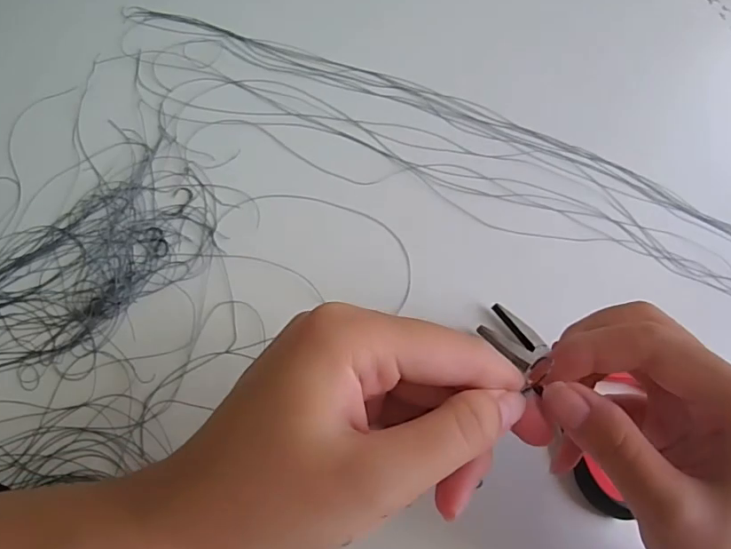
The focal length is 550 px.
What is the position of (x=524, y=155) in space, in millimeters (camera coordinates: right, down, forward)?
(92, -70, 303)

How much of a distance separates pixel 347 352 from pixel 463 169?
185 millimetres

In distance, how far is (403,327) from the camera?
144mm

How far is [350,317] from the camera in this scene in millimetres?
141

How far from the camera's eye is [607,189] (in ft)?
1.01

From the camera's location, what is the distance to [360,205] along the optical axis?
269mm

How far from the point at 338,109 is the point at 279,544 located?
234mm

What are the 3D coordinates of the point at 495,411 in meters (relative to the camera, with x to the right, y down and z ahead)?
(0.036, 0.037, 0.143)

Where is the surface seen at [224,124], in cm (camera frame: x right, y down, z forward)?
(-7.4, -8.0, 27.5)

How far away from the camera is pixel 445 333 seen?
148 millimetres

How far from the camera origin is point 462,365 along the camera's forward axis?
14.6cm

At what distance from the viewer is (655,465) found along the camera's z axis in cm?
13.7

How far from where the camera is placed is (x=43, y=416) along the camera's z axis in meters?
0.20

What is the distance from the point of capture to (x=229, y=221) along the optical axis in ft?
0.83
